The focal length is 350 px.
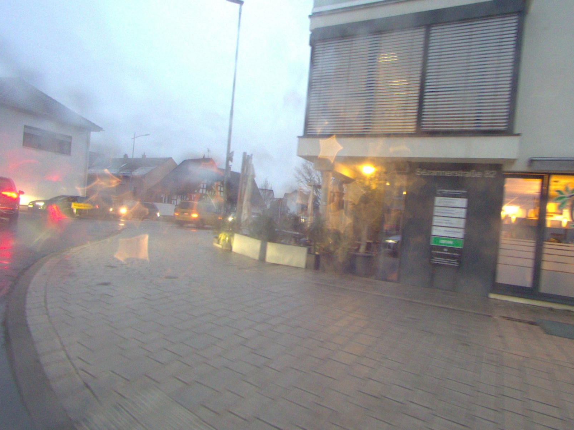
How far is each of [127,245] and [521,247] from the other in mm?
9593

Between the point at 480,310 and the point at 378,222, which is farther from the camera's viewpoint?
the point at 378,222

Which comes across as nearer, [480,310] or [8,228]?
[480,310]

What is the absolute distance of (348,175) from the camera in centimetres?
1071

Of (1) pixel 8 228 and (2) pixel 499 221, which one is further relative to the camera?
(1) pixel 8 228

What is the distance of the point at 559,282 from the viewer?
23.9ft

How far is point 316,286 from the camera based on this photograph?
23.8 ft

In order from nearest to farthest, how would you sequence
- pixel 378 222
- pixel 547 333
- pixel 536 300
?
1. pixel 547 333
2. pixel 536 300
3. pixel 378 222

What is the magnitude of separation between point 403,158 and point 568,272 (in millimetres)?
4144

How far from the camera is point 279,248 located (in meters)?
10.00

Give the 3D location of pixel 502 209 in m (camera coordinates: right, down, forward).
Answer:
(4.87, -0.13, 7.85)

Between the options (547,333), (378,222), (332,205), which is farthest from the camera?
(332,205)

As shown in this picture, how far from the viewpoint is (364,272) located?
30.9 ft

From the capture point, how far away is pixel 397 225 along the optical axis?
10.7 m

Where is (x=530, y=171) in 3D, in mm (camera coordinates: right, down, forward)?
(5256, -899, 7488)

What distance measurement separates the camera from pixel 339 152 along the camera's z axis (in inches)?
348

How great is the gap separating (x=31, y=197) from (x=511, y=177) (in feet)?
114

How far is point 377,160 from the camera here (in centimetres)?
888

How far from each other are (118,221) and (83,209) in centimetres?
217

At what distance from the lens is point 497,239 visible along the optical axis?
7.79m

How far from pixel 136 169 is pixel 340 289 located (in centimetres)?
6002

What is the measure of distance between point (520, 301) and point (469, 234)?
1.69m

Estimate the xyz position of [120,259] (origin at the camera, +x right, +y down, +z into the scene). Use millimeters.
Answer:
(-3507, 910, 7555)
